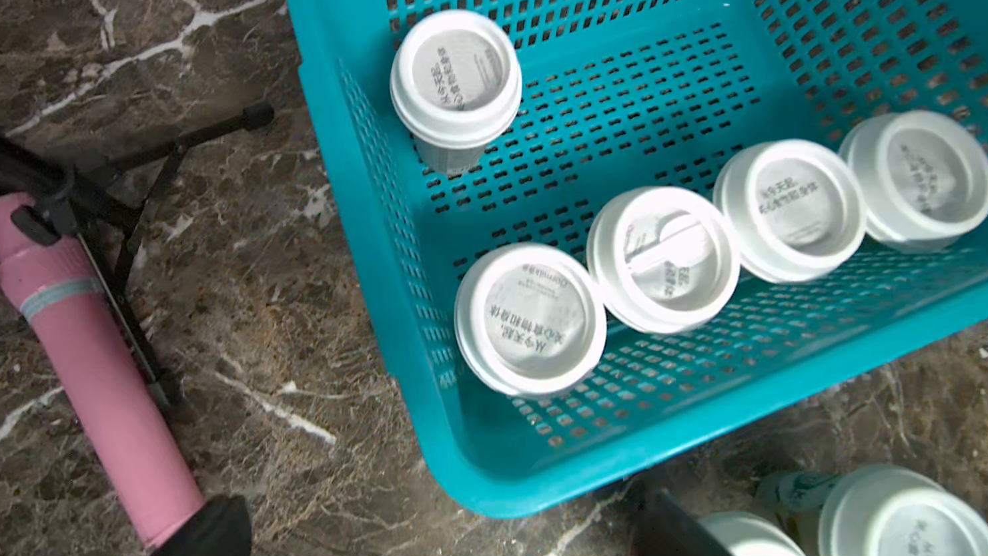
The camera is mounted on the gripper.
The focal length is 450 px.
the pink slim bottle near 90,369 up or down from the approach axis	down
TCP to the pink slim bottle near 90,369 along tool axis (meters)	0.129
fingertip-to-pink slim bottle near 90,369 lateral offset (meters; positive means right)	-0.189
